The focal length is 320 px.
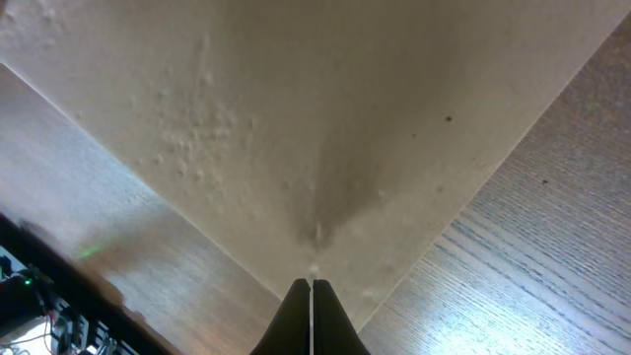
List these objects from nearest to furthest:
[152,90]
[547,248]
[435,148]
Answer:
[435,148] → [152,90] → [547,248]

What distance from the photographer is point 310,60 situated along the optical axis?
0.10 metres

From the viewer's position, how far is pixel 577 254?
0.19 m

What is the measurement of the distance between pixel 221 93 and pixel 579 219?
0.21 meters

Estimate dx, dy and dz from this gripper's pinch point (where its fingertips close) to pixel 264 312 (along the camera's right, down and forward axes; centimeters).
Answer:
(-4.6, 9.5, 21.1)

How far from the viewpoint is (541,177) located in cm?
18.9

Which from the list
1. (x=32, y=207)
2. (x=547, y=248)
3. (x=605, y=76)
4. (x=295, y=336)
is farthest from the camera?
(x=32, y=207)

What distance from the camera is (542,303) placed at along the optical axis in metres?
0.21

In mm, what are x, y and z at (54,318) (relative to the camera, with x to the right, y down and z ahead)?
(-334, 184, 411)

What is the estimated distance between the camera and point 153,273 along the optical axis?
0.35 metres

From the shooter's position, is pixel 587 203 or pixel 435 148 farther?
pixel 587 203

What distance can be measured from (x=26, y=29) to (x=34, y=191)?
0.37 metres

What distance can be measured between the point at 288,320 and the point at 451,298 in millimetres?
203

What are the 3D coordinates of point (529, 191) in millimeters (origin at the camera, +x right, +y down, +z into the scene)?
(133, 9, 194)

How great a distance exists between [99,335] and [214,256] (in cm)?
22.9

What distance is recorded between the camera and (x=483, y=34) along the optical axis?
0.09 meters

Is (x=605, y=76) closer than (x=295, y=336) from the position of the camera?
No

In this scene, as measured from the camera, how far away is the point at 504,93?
9.2 cm

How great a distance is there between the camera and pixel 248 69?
0.361 feet

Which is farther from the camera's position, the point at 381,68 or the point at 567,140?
the point at 567,140

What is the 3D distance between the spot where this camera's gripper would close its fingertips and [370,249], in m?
0.03

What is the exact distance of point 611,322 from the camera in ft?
0.64

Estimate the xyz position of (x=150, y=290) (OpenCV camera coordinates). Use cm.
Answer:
(-18.7, 13.1, 36.6)

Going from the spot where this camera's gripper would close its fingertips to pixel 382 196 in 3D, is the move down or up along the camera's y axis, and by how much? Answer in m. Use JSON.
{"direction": "up", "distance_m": 0.028}

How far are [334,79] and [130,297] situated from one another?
403mm

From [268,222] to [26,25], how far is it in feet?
0.43

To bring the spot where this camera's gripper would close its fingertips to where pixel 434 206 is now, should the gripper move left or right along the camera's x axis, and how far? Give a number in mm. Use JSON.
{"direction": "right", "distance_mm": 38}
